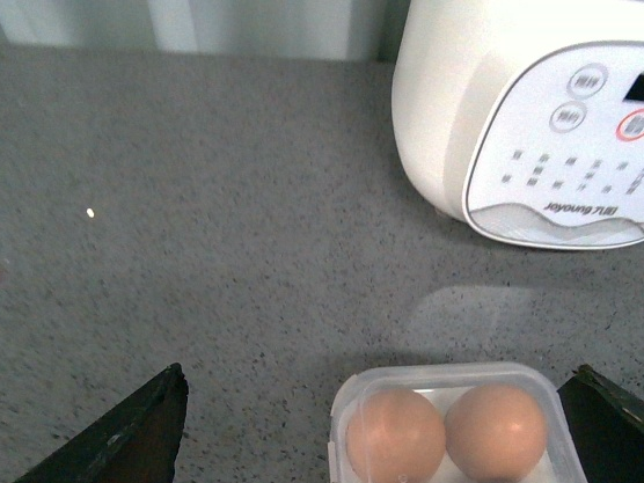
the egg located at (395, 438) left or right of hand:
right
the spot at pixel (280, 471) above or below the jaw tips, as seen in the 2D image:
below
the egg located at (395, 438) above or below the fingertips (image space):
below
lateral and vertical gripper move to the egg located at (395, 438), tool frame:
right: 2cm / down: 7cm
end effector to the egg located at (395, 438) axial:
5cm
